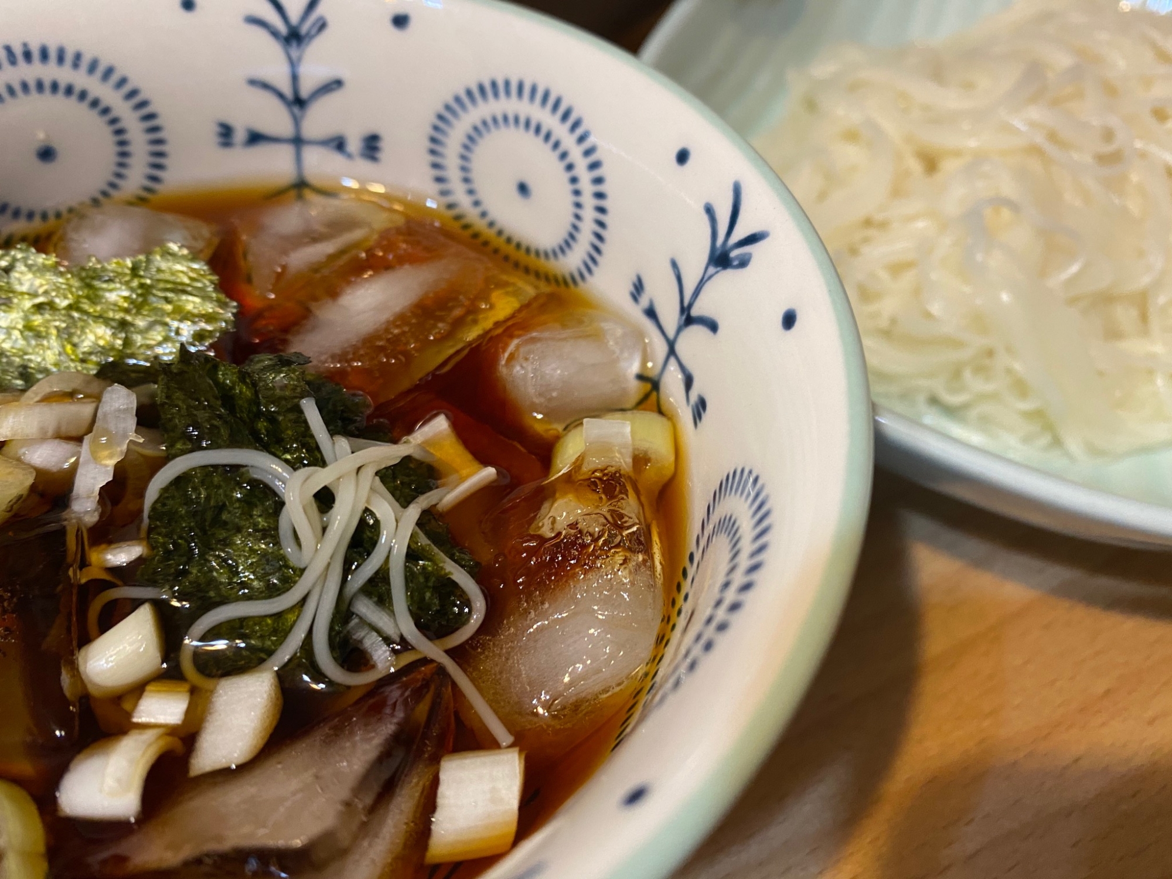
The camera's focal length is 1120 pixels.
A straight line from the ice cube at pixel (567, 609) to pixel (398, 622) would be 0.02 meters long.
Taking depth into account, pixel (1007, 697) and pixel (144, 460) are 0.10 meters apart.
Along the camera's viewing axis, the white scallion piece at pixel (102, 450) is 0.12 meters out.
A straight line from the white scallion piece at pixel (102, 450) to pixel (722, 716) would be 0.07 meters long.
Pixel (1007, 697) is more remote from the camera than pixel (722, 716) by 0.05 meters.
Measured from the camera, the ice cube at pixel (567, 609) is 0.12 meters away.
